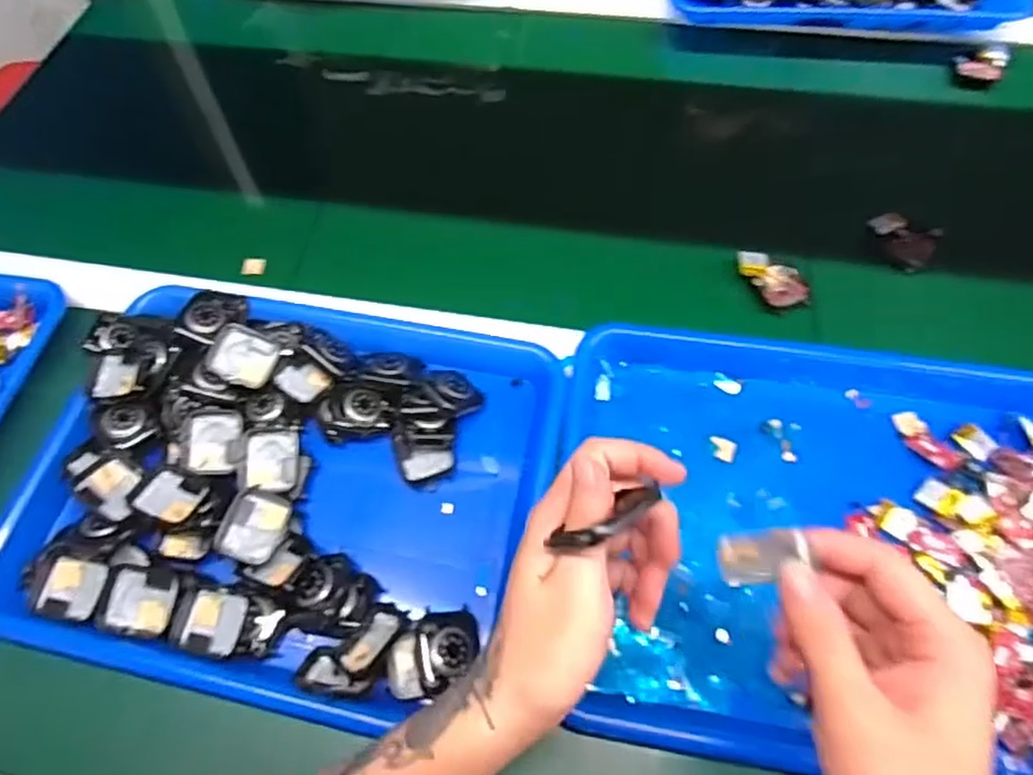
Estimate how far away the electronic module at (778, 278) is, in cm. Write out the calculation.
Opposite edges: (748, 251), (795, 309)
Real span ≈ 5.8 cm
Apparent span = √((795 − 748)² + (309 − 251)²) = 75 px
Focal length ≈ 670 px
Distance from the camera = focal length × real span ÷ apparent span = 670 × 5.8 ÷ 75 = 51.8 cm
